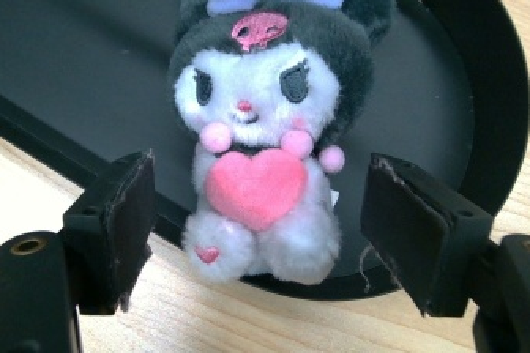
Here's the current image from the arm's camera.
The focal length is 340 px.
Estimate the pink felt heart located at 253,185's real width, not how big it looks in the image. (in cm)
2.7 cm
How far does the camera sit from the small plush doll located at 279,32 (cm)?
10.9 cm
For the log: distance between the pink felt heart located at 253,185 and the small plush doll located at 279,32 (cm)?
5.0 cm
